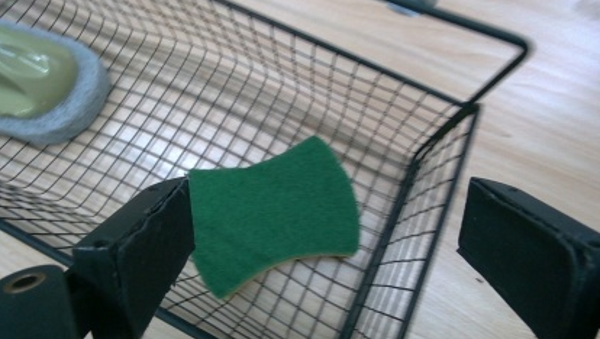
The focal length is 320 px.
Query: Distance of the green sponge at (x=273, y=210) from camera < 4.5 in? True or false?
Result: False.
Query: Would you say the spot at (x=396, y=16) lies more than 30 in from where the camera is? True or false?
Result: False.
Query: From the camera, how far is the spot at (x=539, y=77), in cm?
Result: 24.7
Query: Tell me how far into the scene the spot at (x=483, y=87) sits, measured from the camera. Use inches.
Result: 5.4
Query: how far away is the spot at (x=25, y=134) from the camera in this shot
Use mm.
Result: 205
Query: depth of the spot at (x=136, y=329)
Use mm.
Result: 64
